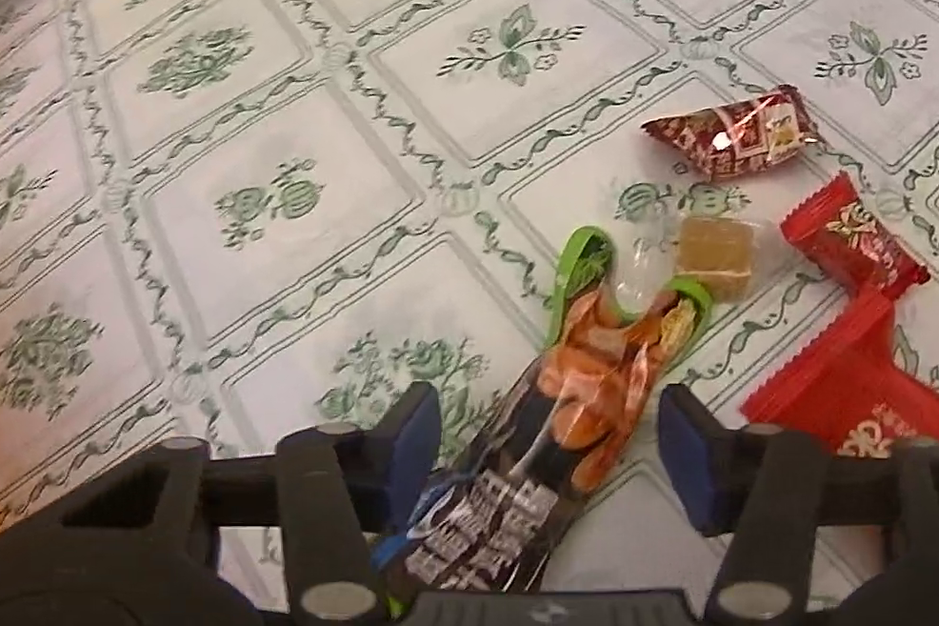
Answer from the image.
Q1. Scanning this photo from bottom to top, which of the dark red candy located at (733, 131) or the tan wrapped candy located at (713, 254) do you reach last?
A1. The dark red candy.

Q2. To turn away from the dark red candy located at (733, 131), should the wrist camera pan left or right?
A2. Left.

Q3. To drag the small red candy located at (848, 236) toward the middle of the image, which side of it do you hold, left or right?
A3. Left.

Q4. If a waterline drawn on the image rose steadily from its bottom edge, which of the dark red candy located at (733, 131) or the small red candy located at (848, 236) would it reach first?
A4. The small red candy.

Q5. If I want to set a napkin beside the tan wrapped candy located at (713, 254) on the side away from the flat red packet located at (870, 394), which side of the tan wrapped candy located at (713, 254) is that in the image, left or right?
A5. Left.

